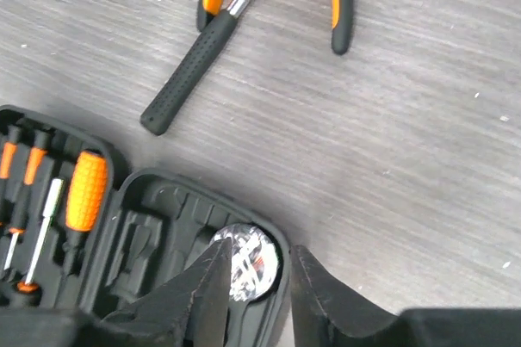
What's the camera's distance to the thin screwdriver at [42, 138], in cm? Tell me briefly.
Looks like 30.8 cm.
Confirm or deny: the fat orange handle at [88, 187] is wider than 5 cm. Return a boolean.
False
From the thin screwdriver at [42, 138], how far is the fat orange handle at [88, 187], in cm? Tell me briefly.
roughly 6.8 cm
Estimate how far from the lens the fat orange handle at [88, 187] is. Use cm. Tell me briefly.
Approximately 28.7 cm.
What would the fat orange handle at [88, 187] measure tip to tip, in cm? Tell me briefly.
6.4 cm or so.
